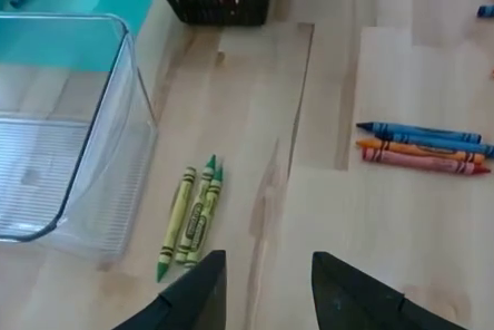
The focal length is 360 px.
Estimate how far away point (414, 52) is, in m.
0.317
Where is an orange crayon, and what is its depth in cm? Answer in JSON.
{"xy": [411, 149], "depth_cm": 27.4}
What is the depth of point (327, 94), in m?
0.310
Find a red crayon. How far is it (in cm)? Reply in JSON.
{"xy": [374, 155], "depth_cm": 27.7}
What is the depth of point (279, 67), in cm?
32.8
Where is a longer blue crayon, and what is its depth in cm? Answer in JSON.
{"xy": [374, 127], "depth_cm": 28.7}
